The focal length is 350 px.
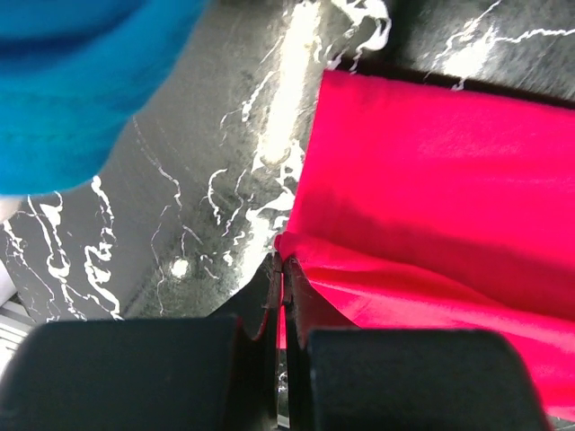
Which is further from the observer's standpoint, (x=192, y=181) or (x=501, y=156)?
(x=192, y=181)

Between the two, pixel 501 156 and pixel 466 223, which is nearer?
pixel 501 156

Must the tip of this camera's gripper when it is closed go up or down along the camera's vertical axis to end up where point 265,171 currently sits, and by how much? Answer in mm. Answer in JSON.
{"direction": "up", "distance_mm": 43}

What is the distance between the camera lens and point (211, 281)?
9.73 inches

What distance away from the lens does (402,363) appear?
3.1 centimetres

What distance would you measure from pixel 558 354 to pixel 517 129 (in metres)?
0.13

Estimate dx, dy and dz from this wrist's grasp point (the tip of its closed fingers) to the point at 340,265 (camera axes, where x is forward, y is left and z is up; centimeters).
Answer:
(2.5, -2.7, -0.4)

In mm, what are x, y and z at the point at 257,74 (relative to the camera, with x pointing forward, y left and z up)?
(147, 13, 61)

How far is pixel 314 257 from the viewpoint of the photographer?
173mm

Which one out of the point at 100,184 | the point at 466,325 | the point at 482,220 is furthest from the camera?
the point at 100,184

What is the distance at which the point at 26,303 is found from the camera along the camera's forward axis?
0.35 metres

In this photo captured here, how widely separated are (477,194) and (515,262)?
4.3cm

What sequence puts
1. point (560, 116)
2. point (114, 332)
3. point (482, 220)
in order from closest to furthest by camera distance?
point (114, 332), point (560, 116), point (482, 220)

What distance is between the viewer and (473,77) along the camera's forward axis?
127mm

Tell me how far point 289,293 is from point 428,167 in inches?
3.34

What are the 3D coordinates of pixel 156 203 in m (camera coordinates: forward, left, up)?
(0.212, 0.080, 0.009)

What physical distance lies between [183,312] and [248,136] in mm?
177

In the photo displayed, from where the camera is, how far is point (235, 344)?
0.04 metres

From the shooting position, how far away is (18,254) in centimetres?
29.5

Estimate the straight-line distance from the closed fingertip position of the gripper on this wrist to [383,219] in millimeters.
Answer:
54

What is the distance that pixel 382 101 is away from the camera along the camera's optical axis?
5.20 inches

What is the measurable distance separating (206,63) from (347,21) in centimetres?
6.1

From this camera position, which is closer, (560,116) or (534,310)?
(560,116)

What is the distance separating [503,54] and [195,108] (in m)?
0.13

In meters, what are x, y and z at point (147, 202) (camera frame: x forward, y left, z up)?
(0.213, 0.086, 0.010)

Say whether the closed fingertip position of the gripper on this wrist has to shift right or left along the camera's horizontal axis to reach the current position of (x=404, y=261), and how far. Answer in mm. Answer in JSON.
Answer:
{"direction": "right", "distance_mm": 60}

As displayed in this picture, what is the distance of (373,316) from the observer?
0.20 metres
